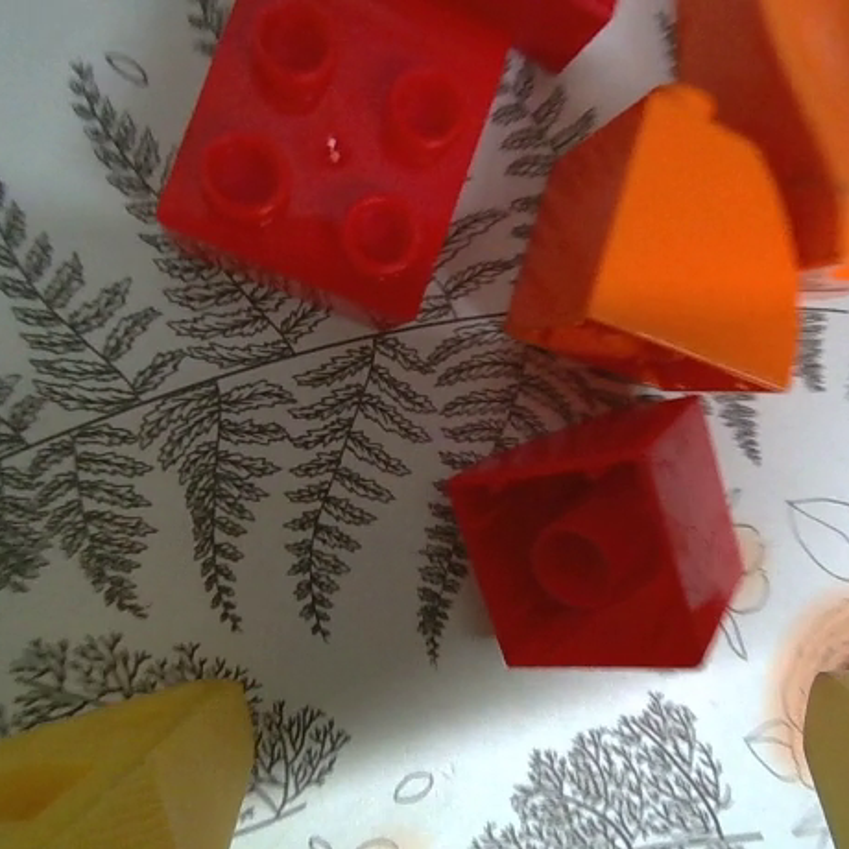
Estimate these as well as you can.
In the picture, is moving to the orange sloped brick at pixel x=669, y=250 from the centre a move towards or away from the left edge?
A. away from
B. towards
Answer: A
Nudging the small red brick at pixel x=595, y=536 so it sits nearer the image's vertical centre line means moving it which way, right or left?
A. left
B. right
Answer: A
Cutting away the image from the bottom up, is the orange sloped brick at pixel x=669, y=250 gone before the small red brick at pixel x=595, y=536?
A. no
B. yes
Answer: A
